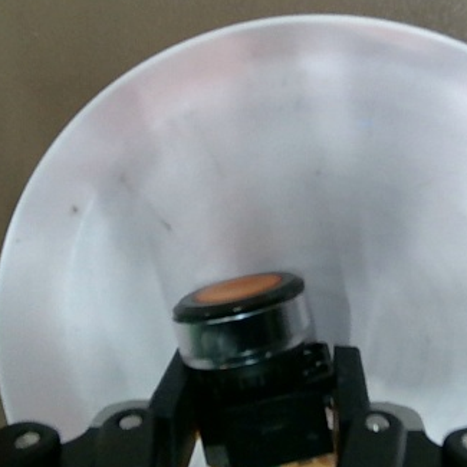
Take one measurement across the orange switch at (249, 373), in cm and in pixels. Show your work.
Real size ≈ 3.6 cm
Endpoints: (192, 388), (329, 354)
Size in pixels = √((329 − 192)² + (388 − 354)²) = 141 px
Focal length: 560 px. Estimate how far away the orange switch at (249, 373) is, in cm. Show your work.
Depth = focal length × real size / size in pixels = 560 × 3.6 / 141 = 14.3 cm
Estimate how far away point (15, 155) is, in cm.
17.2
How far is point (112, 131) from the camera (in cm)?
15.2
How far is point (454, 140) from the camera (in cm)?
14.6
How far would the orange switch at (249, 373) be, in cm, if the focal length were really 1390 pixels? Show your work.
Depth = focal length × real size / size in pixels = 1390 × 3.6 / 141 = 35.5 cm
